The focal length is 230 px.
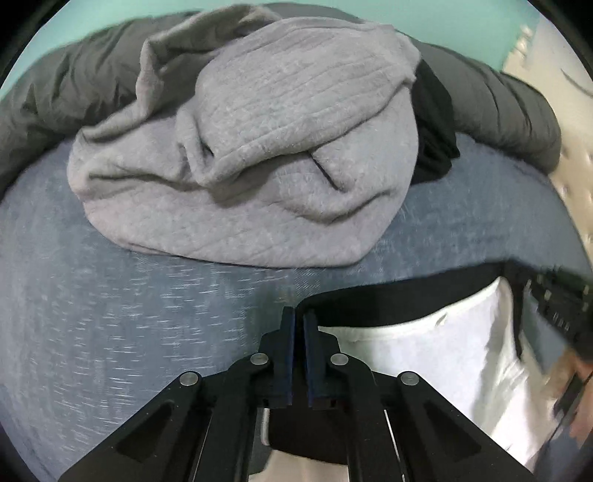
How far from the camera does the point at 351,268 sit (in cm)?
18.1

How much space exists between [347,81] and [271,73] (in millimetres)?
73

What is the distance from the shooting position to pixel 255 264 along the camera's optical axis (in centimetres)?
16.8

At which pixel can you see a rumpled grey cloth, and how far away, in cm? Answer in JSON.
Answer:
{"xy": [252, 148], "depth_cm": 14.0}

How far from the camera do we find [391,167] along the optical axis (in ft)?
0.58

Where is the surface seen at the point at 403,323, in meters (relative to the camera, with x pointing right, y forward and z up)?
(0.072, 0.138, -0.050)

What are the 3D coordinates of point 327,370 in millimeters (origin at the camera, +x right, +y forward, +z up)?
(11, 74, -43)

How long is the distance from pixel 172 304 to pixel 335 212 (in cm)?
14.0

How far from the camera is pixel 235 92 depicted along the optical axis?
5.87 inches

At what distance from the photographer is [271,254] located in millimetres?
168

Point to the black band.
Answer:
(389, 300)

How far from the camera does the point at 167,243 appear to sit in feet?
0.51

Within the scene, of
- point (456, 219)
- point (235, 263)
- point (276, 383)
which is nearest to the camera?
point (276, 383)

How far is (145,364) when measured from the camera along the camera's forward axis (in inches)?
4.75

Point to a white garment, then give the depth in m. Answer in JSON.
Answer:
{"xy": [445, 363], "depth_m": 0.143}

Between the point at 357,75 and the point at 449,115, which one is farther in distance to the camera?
the point at 449,115

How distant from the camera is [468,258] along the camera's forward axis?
0.675 ft

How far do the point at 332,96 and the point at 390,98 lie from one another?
8.0cm

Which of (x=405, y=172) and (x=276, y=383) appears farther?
(x=405, y=172)

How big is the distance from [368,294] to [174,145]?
18.1 centimetres
